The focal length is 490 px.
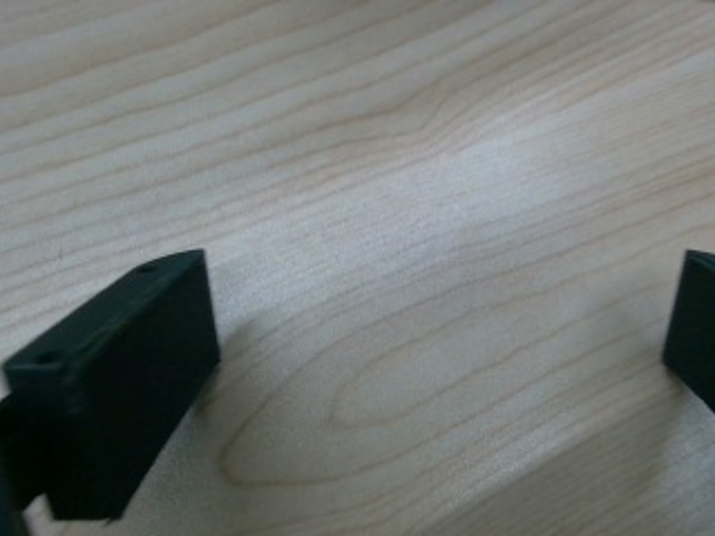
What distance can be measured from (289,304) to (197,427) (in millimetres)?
36

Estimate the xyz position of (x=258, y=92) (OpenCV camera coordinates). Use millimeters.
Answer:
(-32, -58, 164)

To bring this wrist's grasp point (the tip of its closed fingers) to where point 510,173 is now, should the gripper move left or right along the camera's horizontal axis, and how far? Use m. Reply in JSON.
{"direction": "right", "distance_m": 0.027}

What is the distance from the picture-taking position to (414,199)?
0.466 feet

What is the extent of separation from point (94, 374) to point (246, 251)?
7.4 cm

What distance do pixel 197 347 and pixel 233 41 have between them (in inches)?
5.02

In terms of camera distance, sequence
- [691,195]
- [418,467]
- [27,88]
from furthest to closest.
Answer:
[27,88], [691,195], [418,467]

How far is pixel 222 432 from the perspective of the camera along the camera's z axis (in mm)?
114

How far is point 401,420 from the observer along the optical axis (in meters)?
0.113

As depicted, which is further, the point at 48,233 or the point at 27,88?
the point at 27,88

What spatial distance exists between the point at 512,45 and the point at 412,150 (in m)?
0.062

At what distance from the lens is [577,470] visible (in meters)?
0.105

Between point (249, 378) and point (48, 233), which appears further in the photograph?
point (48, 233)

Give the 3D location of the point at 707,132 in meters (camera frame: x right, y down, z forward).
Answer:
(0.116, -0.045, 0.150)

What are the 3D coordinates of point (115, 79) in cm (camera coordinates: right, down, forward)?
(-8.0, -6.3, 16.8)

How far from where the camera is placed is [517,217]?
0.451 feet

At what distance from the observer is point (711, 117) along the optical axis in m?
0.153

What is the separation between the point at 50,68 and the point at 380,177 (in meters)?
0.120

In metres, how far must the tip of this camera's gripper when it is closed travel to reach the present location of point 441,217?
0.033

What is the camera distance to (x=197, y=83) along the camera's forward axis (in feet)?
0.546

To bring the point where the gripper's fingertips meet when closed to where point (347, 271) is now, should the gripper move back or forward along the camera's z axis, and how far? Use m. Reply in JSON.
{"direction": "forward", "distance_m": 0.022}

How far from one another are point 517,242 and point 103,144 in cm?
12.8

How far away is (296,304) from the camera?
0.128 metres

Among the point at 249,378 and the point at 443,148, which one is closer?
the point at 249,378

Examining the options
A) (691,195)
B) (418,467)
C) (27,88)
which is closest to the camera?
(418,467)

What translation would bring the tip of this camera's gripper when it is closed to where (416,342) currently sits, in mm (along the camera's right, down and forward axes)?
(-5, 17, 12)

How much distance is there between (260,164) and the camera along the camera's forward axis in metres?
0.150
